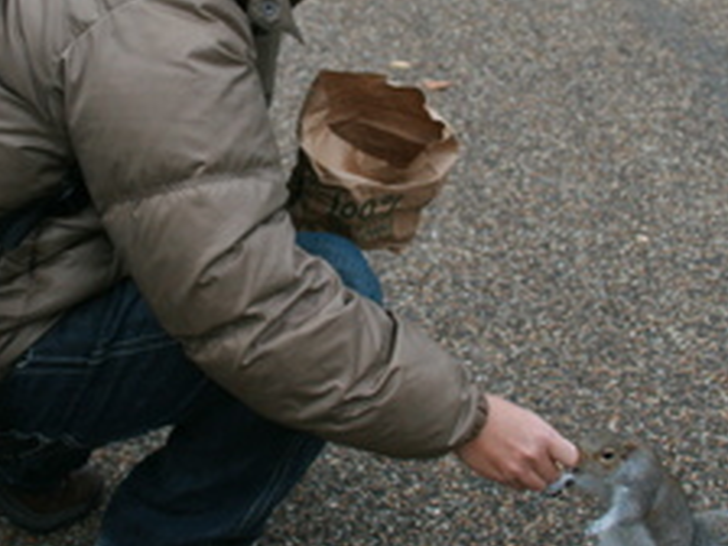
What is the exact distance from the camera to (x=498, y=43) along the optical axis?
14.7ft

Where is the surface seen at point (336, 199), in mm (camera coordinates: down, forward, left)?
(-113, 1992, 43)

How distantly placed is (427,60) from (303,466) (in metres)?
2.52

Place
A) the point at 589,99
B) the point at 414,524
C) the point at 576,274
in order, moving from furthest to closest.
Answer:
the point at 589,99 → the point at 576,274 → the point at 414,524

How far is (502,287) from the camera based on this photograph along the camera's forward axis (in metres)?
3.21

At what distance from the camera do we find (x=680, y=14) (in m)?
4.71

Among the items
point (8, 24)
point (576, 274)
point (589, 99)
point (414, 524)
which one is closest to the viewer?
point (8, 24)

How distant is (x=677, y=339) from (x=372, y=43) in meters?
1.86

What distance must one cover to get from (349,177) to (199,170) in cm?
47

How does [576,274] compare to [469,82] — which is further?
[469,82]

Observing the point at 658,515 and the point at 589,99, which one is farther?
the point at 589,99

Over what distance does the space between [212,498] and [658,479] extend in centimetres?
74

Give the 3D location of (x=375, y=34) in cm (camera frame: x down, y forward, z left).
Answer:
(-84, 455, -4)

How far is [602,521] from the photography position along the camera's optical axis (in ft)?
7.27

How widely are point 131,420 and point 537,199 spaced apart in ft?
6.12

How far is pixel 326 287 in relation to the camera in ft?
5.30

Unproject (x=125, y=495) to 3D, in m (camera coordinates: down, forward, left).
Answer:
(0.35, 2.10, 0.38)

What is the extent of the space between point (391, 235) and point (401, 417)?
1.45 ft

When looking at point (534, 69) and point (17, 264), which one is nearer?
point (17, 264)

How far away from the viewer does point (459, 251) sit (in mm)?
3352

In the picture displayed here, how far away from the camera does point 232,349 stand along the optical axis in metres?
1.58

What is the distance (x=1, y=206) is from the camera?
68.0 inches

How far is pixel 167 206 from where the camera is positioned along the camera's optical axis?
1.52 meters
